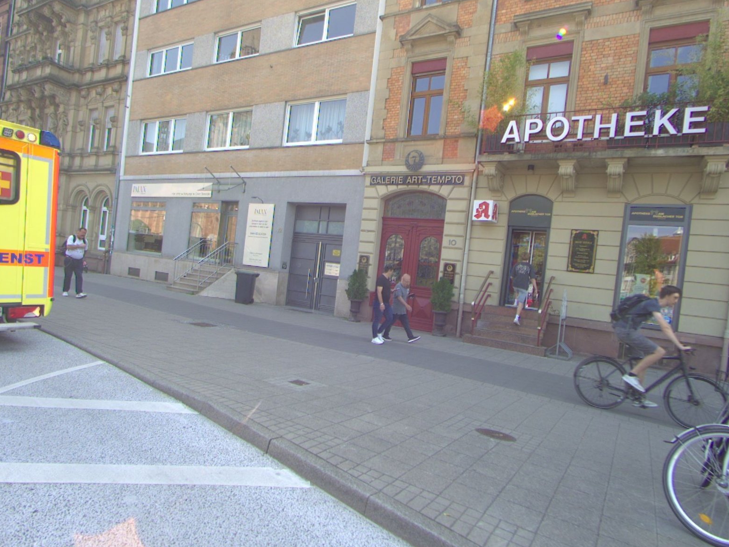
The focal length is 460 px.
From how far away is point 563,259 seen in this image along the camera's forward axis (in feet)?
38.3

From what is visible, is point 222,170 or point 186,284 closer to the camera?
point 186,284

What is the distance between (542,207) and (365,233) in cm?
513

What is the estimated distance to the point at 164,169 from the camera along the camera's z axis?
19.9 m

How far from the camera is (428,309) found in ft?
44.6

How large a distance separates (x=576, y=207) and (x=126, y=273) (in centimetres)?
1871

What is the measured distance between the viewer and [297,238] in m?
16.7

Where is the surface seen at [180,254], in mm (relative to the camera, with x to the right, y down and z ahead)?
(-7646, -741, 19123)

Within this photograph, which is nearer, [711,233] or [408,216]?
[711,233]

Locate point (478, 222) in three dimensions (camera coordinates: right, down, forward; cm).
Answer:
(309, -133, 1278)

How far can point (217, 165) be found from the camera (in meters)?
18.3

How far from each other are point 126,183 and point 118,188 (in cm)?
60

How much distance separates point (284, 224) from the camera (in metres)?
16.4

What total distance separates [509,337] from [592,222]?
3.38 m

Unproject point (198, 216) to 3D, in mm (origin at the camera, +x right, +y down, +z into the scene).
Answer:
(-6951, -2282, 19306)

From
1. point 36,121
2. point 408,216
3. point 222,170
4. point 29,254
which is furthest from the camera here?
point 36,121

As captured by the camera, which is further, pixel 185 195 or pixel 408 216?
pixel 185 195

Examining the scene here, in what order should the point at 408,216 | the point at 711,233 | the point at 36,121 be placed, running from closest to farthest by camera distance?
the point at 711,233 < the point at 408,216 < the point at 36,121

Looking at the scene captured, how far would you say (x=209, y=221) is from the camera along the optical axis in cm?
2624

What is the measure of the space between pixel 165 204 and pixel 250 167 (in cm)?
869

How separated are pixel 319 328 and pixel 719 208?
925cm

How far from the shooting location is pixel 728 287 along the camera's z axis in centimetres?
1002

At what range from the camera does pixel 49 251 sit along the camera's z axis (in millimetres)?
6205
